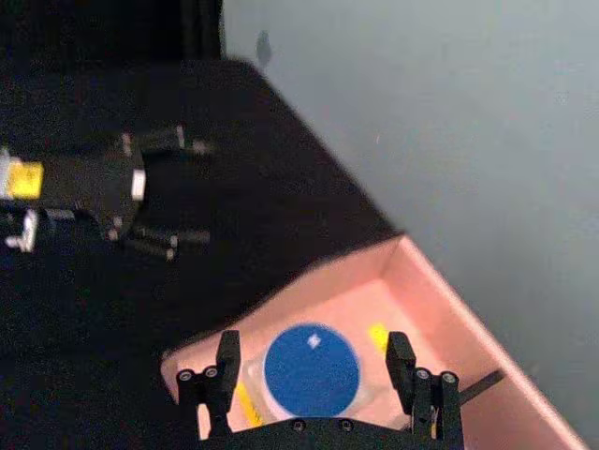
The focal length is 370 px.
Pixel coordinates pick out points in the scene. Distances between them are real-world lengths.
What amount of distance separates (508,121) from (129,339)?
0.381m

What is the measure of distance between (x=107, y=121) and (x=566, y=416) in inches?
26.25

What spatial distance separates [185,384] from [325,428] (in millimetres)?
55

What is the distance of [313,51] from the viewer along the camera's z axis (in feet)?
1.725

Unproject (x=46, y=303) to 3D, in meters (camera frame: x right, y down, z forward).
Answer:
(-0.243, 0.075, 0.354)

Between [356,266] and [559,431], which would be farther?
[356,266]

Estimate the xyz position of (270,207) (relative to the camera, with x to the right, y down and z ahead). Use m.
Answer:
(-0.034, -0.022, 0.470)

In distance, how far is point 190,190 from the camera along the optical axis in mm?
474

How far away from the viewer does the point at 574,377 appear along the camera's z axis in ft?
1.033

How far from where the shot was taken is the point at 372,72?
1.403 ft

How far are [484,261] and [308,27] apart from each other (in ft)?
1.276

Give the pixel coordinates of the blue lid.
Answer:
[313,370]

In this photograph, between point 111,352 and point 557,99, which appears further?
point 111,352

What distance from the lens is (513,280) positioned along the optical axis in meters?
0.341

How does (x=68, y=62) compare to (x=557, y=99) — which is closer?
(x=557, y=99)

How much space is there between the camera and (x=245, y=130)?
574 millimetres

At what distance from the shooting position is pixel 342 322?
281 mm

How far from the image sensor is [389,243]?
26.9 cm
